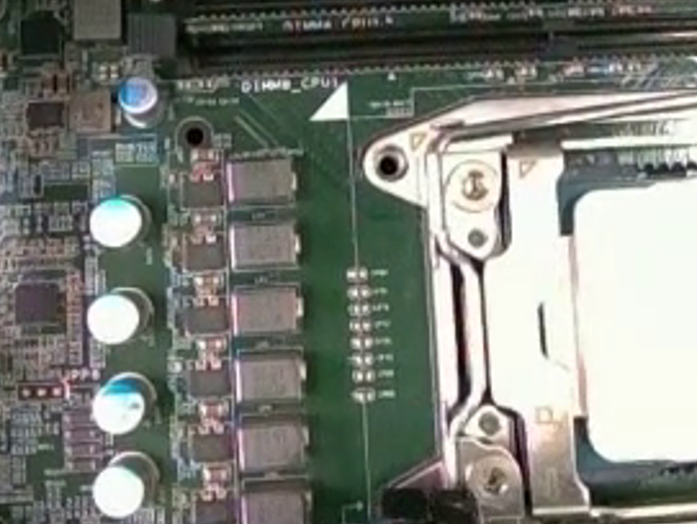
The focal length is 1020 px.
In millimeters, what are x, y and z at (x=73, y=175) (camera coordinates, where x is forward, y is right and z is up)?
(167, -45, 14)

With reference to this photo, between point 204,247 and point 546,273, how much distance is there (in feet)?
0.180

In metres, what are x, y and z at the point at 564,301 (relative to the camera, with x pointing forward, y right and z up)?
(0.163, 0.034, -0.006)

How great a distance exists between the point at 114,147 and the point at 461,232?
0.058 metres

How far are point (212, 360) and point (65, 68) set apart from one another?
2.12 inches

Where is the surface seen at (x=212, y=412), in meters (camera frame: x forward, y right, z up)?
(0.166, -0.022, -0.023)

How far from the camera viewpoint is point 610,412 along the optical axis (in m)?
0.162

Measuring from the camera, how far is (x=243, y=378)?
0.161m

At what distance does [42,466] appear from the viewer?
0.167 m

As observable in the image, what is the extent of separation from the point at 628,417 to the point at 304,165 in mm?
65

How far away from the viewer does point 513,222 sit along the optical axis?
0.533ft

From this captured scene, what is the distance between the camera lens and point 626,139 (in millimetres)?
166

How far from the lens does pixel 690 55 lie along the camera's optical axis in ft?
0.553

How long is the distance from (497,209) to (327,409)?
0.138 ft

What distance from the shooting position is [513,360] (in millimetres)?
163

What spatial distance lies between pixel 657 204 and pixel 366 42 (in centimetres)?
5.4

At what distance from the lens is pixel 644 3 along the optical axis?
16.8 cm

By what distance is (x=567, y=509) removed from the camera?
6.45 inches
